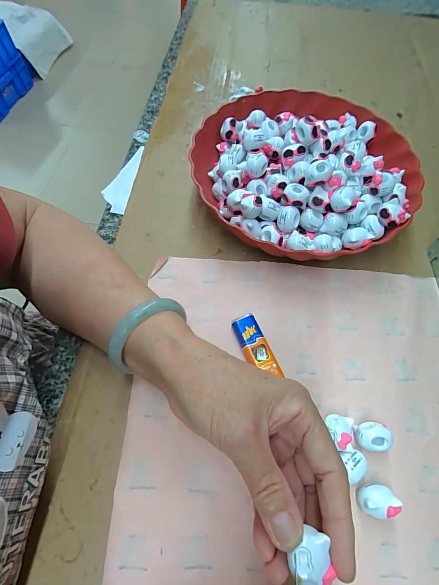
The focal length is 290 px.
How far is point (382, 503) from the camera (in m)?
0.20
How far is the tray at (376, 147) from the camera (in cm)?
33.2
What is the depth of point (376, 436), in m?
0.22
